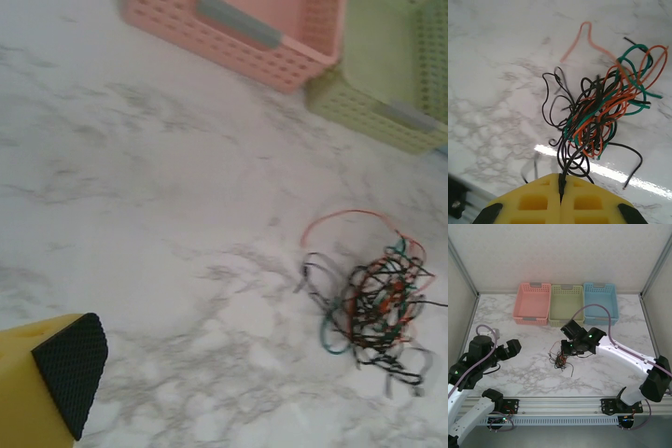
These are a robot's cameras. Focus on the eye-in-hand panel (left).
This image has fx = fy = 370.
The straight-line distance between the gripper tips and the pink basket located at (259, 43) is 32.1 centimeters.
